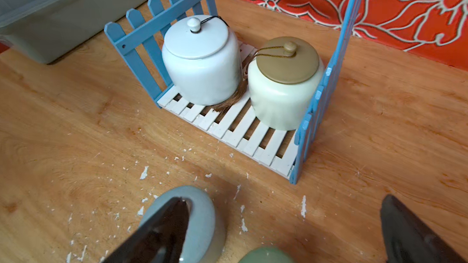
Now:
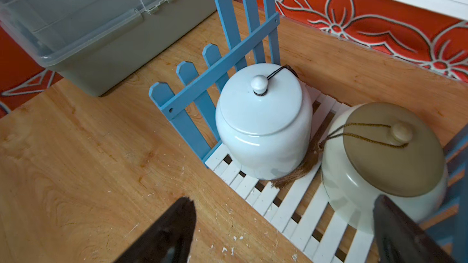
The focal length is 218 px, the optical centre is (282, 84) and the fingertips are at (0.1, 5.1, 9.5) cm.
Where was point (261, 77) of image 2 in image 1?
[195, 18]
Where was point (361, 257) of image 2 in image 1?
[277, 144]
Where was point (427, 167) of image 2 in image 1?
[306, 66]
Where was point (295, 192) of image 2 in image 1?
[231, 113]
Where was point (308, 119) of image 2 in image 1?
[235, 50]
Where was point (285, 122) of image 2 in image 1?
[215, 48]
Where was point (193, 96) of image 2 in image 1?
[141, 38]
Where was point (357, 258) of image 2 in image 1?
[274, 145]
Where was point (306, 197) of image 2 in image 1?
[239, 115]
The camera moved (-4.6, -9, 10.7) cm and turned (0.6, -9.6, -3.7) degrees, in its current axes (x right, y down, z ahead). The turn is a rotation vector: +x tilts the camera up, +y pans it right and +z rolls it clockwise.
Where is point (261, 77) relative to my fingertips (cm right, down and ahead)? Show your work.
Match in image 1: (195, 18)
Lens distortion: small, but non-square pixels can throw off triangulation
Depth by eye: about 24.8 cm
Right of the camera = (x - centre x) * depth / focal length = (261 - 282) * 24.8 / 218 = -2.4 cm
Down from the camera = (y - centre y) * depth / focal length = (77 - 84) * 24.8 / 218 = -0.8 cm
From the fingertips = (right, down, depth) - fingertips = (-2.4, -0.8, 24.8) - (0.1, 5.1, 9.5) = (-2.5, -5.9, 15.3) cm
Between the fingers? no
